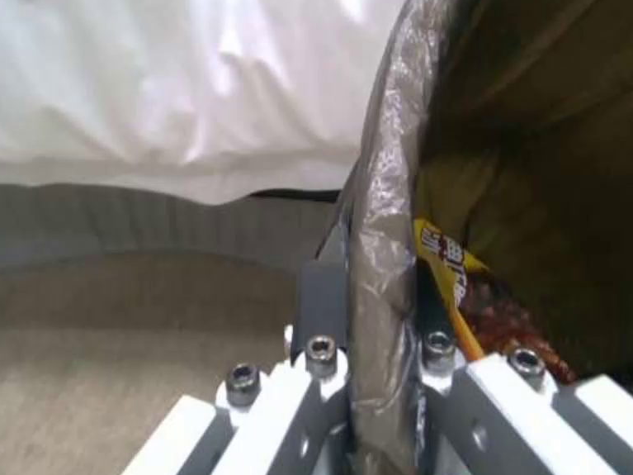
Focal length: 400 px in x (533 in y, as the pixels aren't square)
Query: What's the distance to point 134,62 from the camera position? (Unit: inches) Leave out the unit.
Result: 14.1
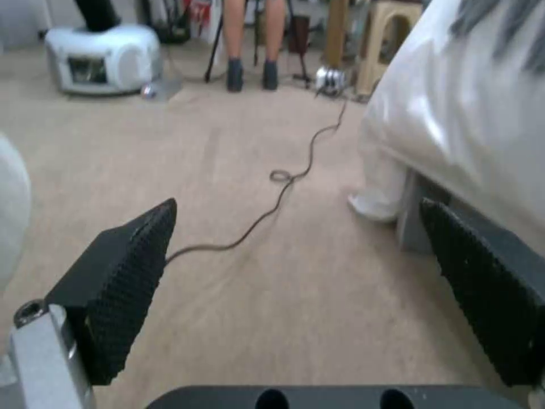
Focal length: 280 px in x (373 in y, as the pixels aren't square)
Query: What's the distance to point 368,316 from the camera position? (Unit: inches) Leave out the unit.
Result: 23.3
